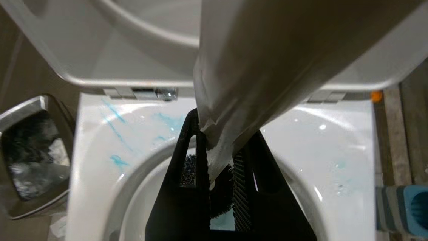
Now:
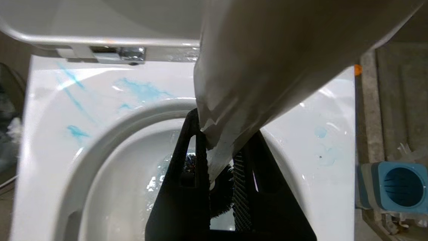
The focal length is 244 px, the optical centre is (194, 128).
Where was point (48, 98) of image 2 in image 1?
[94, 131]
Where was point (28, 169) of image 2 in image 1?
[77, 193]
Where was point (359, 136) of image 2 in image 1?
[384, 157]
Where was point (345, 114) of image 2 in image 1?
[362, 146]
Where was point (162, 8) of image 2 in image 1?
[196, 60]
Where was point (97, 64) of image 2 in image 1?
[136, 100]
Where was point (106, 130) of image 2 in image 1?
[143, 159]
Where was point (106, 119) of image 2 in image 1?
[144, 150]
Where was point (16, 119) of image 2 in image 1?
[57, 141]
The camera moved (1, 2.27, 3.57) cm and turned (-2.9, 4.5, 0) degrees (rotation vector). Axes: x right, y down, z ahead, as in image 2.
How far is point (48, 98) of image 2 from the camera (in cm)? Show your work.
Match in image 1: (94, 131)
Lens distortion: small
Corrected for the turn = (94, 131) rotated by (2.9, -4.5, 0) degrees = (71, 119)
Shift in x = 71 - 48 = 23 px
Pixels from centre = 71 - 194 = -123 px
Depth = (focal length * move right - pixels from centre * move ahead) / shift = (244 * 1 - (-123) * 3.57) / 23 = (244 - (-439.11)) / 23 = 683.11 / 23 = 29.7 cm
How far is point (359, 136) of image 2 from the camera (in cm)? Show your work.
Match in image 1: (384, 157)
Lens distortion: small
Corrected for the turn = (384, 157) rotated by (2.9, -4.5, 0) degrees = (354, 143)
Shift in y = 143 - 136 = 7 px, too small to triangulate
Estimated depth ~ 67.7 cm
